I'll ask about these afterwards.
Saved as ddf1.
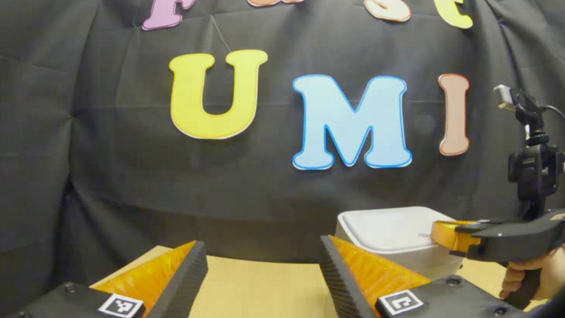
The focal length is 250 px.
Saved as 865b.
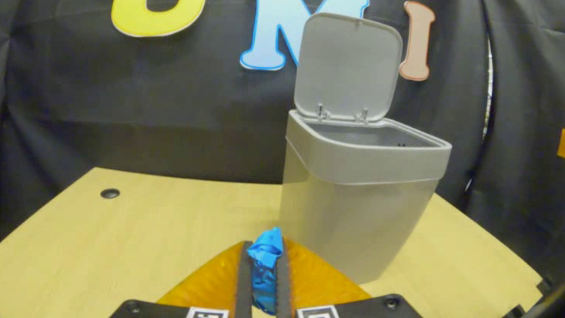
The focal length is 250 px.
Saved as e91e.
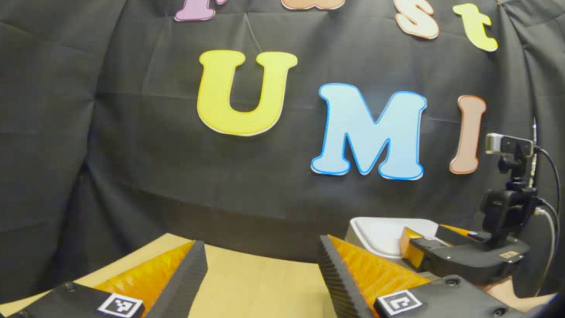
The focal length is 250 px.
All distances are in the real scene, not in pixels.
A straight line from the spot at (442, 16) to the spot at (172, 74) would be 119.1 centimetres long.
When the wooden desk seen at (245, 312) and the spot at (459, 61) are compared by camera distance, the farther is the spot at (459, 61).
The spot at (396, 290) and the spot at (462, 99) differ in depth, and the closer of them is the spot at (396, 290).
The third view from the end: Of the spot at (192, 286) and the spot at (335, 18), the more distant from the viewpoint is the spot at (335, 18).
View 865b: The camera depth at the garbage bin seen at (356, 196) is 28.7 centimetres.
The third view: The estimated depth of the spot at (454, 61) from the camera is 74.7 centimetres.
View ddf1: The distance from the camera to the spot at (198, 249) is 15.3 centimetres.
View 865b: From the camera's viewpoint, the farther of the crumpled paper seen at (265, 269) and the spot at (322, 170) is the spot at (322, 170).
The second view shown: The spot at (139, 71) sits 59.9 centimetres from the camera.
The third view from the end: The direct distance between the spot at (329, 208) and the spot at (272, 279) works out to 32.5 centimetres.
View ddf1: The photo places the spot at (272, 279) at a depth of 70.5 centimetres.
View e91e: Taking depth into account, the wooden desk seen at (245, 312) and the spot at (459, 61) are 122.4 centimetres apart.
